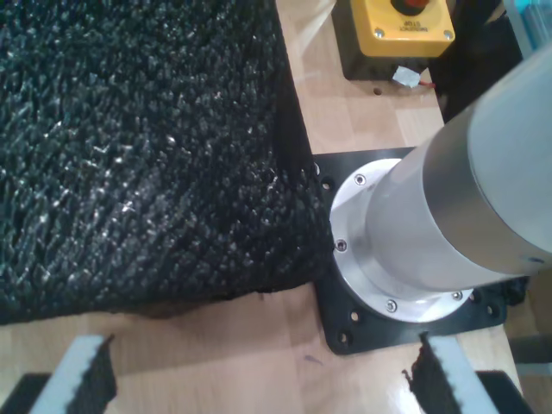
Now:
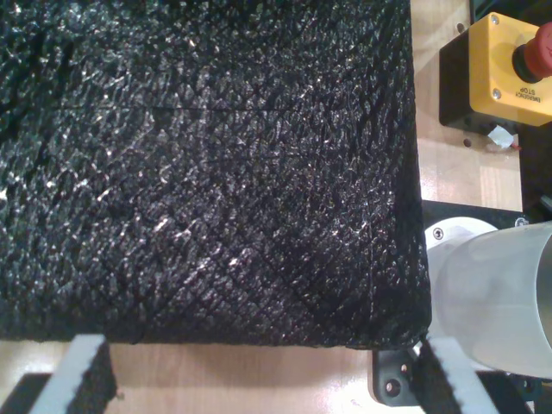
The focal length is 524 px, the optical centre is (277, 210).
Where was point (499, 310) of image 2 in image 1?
[407, 228]
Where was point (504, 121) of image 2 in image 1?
[402, 59]
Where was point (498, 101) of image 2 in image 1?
[383, 39]
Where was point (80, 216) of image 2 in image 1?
out of view
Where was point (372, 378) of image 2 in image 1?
[323, 332]
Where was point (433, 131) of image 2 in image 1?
[340, 88]
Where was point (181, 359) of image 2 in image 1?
[122, 349]
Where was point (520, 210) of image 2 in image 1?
hidden
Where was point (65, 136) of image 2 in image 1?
out of view
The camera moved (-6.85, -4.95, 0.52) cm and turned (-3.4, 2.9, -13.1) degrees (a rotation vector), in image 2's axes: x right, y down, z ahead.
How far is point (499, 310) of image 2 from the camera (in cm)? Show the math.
Match in image 1: (407, 228)
Lens distortion: small
Corrected for the turn = (407, 228) rotated by (3.4, -2.9, 13.1) degrees = (375, 223)
Disparity in x = 375 - 499 = -124 px
Pixels from centre = 375 - 277 = 98 px
Depth = (focal length * move right - pixels from centre * move ahead) / disparity = (524 * (-6.85) - 98 * 0.52) / (-124) = (-3589.4 - 50.96) / (-124) = -3640.36 / (-124) = 29.4 cm
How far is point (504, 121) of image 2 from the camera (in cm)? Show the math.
Match in image 1: (402, 59)
Lens distortion: small
Corrected for the turn = (402, 59) rotated by (3.4, -2.9, 13.1) degrees = (411, 57)
Disparity in x = 411 - 504 = -93 px
Pixels from centre = 411 - 277 = 134 px
Depth = (focal length * move right - pixels from centre * move ahead) / disparity = (524 * (-6.85) - 134 * 0.52) / (-93) = (-3589.4 - 69.68) / (-93) = -3659.08 / (-93) = 39.3 cm
